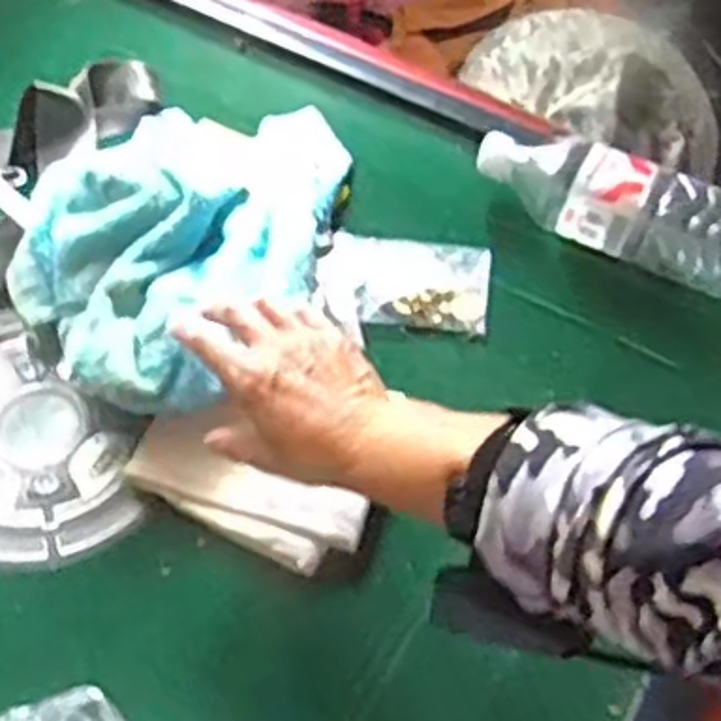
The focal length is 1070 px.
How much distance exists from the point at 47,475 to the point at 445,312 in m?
0.282

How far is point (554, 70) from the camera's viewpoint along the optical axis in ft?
3.885

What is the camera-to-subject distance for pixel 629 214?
743 mm

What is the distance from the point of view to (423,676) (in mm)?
577

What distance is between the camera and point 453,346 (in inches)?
28.61

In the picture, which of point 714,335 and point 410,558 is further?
point 714,335

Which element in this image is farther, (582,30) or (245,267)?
(582,30)

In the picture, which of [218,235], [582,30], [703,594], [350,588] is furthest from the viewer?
[582,30]

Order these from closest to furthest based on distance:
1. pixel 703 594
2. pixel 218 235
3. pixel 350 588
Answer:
pixel 703 594 → pixel 350 588 → pixel 218 235

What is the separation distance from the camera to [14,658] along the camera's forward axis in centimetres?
59.5

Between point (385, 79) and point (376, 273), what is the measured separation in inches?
8.64

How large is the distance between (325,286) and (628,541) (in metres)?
0.376

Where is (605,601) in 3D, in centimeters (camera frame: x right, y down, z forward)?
(9.5, 9.3, 42.3)

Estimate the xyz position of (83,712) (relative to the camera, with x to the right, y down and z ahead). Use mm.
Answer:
(-118, 150, 462)

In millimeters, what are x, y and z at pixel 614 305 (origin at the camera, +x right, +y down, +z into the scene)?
(178, -39, 754)

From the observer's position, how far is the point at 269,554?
62.6cm

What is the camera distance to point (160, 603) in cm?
61.2

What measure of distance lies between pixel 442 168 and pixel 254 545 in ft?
1.141

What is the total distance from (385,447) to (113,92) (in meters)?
0.465

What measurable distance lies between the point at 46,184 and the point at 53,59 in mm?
203

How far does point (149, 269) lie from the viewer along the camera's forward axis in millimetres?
676

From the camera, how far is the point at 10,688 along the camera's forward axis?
586 millimetres

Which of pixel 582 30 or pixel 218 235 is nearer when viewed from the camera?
pixel 218 235
